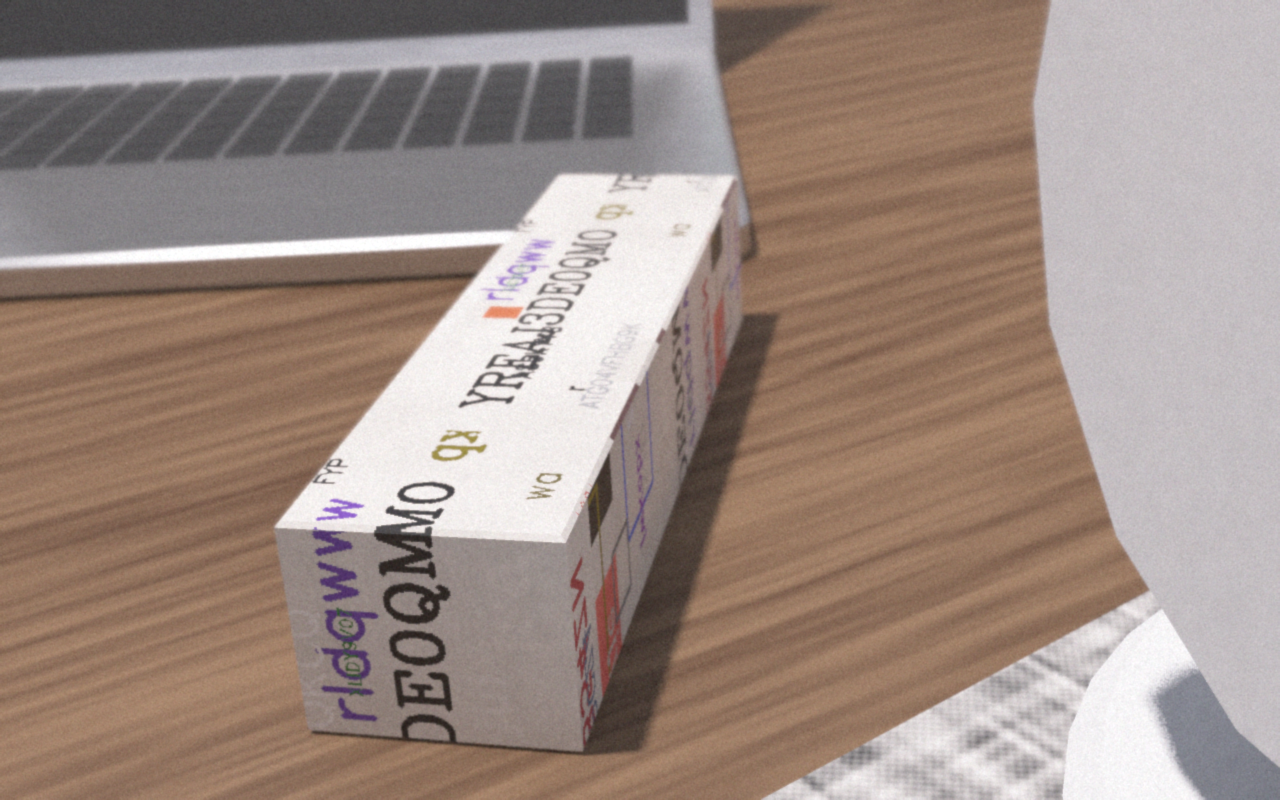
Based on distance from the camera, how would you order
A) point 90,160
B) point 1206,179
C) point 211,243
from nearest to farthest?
point 1206,179
point 211,243
point 90,160

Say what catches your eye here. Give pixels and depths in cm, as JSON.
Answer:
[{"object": "laptop", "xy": [327, 133], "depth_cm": 52.7}]

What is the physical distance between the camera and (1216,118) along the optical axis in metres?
0.136

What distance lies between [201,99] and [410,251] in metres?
0.194

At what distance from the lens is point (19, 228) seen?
454mm

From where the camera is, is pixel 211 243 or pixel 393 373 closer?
pixel 393 373

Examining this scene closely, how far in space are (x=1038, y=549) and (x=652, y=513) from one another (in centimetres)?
6.9

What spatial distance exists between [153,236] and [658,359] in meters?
0.208

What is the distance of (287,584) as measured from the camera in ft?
0.778

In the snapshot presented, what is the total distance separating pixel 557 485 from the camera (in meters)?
0.239

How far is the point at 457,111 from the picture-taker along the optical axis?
54.5 centimetres

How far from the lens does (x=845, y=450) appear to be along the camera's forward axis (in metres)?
0.327

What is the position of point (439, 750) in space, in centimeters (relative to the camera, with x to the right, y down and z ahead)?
(-3.0, 5.3, 24.3)

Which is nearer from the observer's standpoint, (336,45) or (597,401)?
(597,401)

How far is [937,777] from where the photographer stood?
0.230 m

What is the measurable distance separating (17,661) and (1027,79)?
0.440 m

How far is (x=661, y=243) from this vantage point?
13.22 inches

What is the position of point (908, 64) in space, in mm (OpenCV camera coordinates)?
(105, -131, 627)
